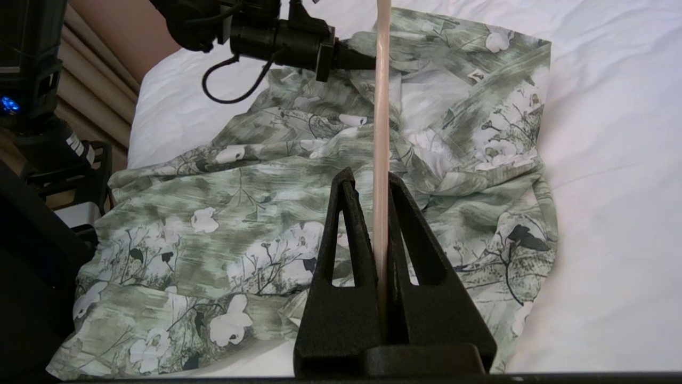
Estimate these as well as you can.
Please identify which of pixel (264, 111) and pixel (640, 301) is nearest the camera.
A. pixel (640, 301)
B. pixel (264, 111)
A
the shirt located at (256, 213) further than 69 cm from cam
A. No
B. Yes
A
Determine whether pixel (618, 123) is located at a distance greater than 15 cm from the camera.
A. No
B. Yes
B
